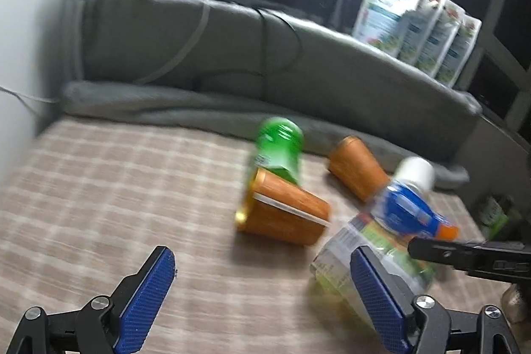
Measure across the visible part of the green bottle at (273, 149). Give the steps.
True size ≈ 5.6 cm
Opposite edges: (256, 147), (300, 152)
Apparent size = sqrt((300 - 256)^2 + (152 - 147)^2) = 44 px
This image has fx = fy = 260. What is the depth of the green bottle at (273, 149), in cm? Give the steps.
Distance from the camera = focal length * true size / apparent size = 260 * 5.6 / 44 = 33.1 cm
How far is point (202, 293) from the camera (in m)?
0.205
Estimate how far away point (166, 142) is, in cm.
34.7
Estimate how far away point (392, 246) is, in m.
0.196
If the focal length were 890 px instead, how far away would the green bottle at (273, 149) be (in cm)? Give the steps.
Distance from the camera = focal length * true size / apparent size = 890 * 5.6 / 44 = 113.3 cm
